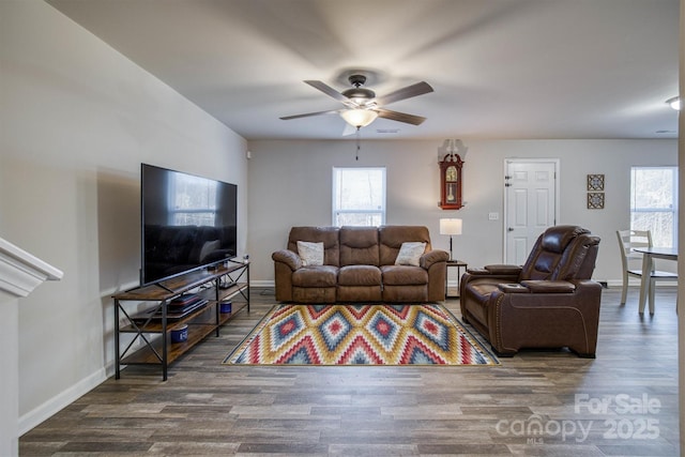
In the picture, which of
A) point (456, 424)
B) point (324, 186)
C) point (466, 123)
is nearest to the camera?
point (456, 424)

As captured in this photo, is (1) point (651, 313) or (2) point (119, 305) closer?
(2) point (119, 305)

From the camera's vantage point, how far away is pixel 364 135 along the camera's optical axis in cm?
504

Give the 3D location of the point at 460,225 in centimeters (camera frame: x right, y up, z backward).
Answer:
(171, 5, -470)

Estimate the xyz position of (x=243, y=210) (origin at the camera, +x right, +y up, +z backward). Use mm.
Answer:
(-1594, 293, -5223)

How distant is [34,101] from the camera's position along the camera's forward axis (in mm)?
1811

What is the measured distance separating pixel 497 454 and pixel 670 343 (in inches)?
104

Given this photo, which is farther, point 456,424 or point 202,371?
point 202,371

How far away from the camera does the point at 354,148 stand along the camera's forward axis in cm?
537

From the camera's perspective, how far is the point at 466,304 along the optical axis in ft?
11.4

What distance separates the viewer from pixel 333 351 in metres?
2.79

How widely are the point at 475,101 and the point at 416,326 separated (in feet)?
8.16

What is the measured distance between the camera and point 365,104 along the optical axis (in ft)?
9.26

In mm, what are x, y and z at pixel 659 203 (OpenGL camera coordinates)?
(5196, 403, -5312)

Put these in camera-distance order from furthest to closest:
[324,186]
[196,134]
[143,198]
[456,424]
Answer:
[324,186]
[196,134]
[143,198]
[456,424]

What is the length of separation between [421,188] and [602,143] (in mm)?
3046

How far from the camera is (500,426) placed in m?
1.81

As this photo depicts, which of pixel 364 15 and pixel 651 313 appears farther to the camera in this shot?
pixel 651 313

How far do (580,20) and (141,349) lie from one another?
390cm

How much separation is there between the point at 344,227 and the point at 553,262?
111 inches

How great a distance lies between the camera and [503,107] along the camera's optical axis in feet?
12.1

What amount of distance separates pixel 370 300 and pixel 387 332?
40.7 inches

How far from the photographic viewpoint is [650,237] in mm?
4441
